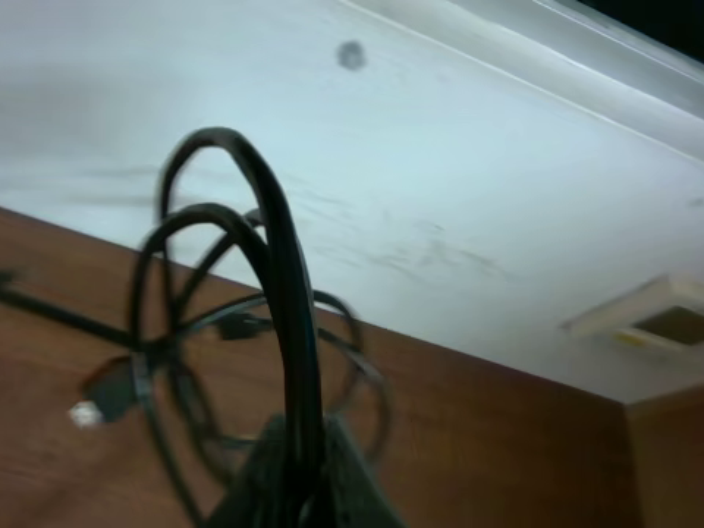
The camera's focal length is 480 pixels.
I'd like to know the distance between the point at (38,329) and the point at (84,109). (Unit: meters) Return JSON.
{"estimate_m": 0.230}

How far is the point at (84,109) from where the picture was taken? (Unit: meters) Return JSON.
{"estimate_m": 0.362}

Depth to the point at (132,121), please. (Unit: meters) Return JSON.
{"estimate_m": 0.367}

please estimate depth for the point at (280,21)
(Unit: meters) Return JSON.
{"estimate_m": 0.285}

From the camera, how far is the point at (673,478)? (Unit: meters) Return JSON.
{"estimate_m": 0.639}

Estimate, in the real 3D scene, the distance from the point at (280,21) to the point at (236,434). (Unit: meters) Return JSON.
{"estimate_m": 0.385}

